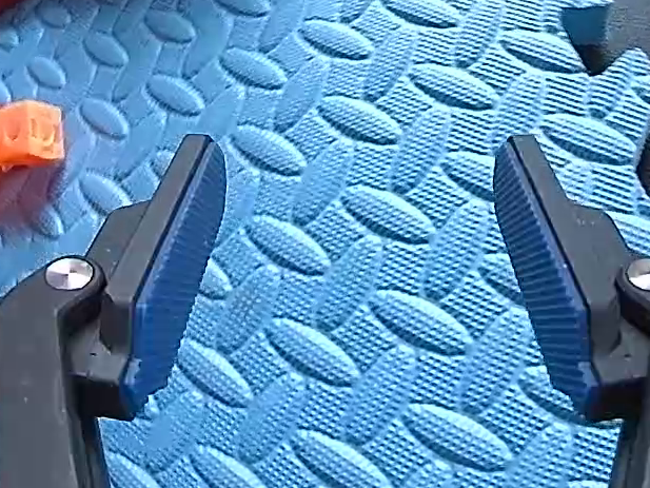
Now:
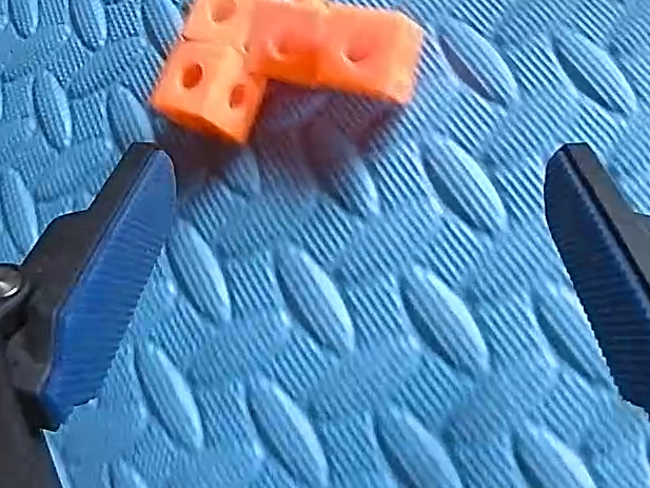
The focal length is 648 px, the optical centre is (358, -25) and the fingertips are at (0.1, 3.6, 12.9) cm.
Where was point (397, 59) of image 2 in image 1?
[30, 129]
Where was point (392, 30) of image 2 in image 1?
[24, 111]
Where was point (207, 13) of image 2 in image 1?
out of view
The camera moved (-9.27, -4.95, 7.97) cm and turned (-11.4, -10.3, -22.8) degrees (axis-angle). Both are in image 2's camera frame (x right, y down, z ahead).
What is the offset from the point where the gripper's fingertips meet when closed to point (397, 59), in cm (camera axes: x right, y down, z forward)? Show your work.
Match in image 1: (30, 129)
Lens distortion: too large to triangulate
Depth by eye ≈ 15.2 cm
Right of the camera = (x - centre x) × depth / focal length = (397 - 358) × 15.2 / 648 = 0.9 cm
Down from the camera = (y - centre y) × depth / focal length = (59 - (-25)) × 15.2 / 648 = 2.0 cm
Offset = (right, down, depth) - fingertips = (0.9, 2.0, 15.2) - (0.1, 3.6, 12.9) = (0.8, -1.6, 2.3) cm
Between the fingers? no
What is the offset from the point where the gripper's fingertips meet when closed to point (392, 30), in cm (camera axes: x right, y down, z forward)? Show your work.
Match in image 1: (24, 111)
Lens distortion: too large to triangulate
Depth by eye ≈ 15.3 cm
Right of the camera = (x - centre x) × depth / focal length = (392 - 358) × 15.3 / 648 = 0.8 cm
Down from the camera = (y - centre y) × depth / focal length = (30 - (-25)) × 15.3 / 648 = 1.3 cm
Offset = (right, down, depth) - fingertips = (0.8, 1.3, 15.3) - (0.1, 3.6, 12.9) = (0.7, -2.3, 2.4) cm
Between the fingers? no
